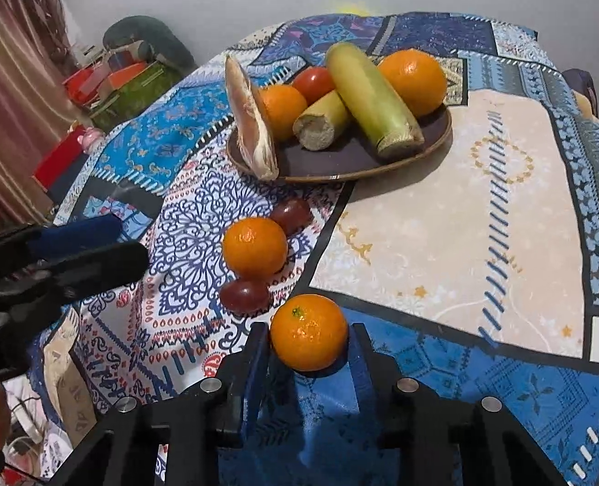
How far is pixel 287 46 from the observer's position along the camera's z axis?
40.8cm

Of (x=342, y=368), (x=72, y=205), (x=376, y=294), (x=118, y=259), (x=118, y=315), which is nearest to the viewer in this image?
(x=118, y=259)

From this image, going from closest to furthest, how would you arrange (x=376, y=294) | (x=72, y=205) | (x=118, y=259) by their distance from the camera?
(x=118, y=259) → (x=376, y=294) → (x=72, y=205)

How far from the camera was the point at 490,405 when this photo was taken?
57mm

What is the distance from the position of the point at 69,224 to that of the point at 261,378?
132mm

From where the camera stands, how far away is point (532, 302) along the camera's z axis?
0.363 feet

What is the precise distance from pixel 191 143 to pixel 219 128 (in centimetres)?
4.6

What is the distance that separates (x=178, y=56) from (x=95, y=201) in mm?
1381

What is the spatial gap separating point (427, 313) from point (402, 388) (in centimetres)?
6.5

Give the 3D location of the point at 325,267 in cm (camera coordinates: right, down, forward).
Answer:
(1.4, 1.4, 15.7)

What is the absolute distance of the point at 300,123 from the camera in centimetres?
20.6

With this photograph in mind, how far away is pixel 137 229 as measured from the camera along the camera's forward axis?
23.9 centimetres

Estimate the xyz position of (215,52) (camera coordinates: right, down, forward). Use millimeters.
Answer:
(-457, -1052, 1253)

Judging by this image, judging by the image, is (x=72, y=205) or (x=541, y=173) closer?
(x=541, y=173)

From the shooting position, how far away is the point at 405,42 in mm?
365

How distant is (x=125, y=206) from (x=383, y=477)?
310 millimetres

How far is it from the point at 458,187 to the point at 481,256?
0.182 feet

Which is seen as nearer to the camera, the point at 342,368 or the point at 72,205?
the point at 342,368

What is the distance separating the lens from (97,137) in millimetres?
749

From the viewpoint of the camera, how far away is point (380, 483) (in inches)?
3.30

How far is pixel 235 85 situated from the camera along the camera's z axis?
0.568 feet

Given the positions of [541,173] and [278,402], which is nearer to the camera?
[278,402]

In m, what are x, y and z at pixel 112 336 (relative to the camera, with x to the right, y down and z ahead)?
(-0.134, 0.064, 0.162)
